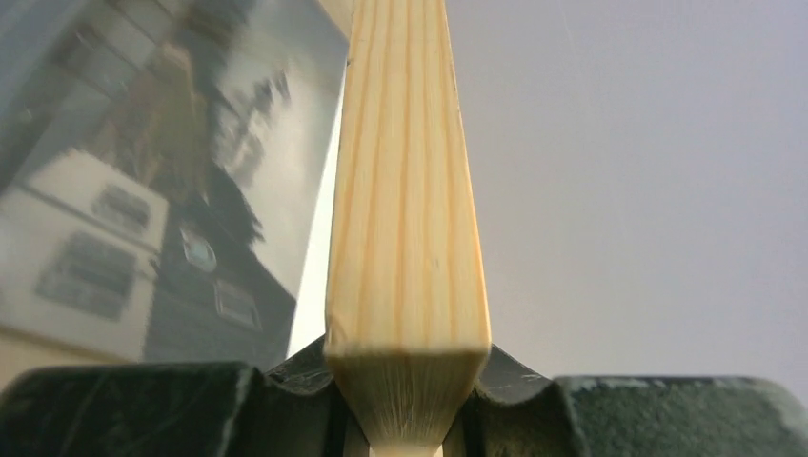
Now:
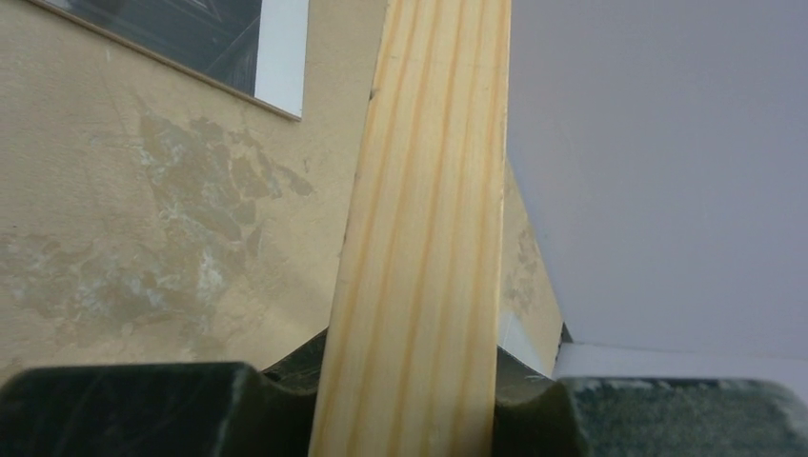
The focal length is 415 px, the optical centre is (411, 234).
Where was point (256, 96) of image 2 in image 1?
hidden
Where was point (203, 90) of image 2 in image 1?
hidden
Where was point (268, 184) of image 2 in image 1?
out of view
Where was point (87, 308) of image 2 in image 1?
out of view
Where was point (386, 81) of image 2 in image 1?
moved
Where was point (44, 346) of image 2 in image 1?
out of view
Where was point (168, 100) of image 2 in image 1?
hidden
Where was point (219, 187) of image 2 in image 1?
out of view
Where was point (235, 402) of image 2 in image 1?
on the gripper
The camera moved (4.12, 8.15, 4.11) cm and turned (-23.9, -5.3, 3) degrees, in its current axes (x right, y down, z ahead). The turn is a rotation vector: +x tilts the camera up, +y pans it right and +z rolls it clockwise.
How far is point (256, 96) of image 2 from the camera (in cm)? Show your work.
Match in image 1: hidden, so can't triangulate
Depth ~ 25.9 cm
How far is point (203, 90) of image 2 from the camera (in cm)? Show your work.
Match in image 1: hidden, so can't triangulate
Depth ~ 23.5 cm
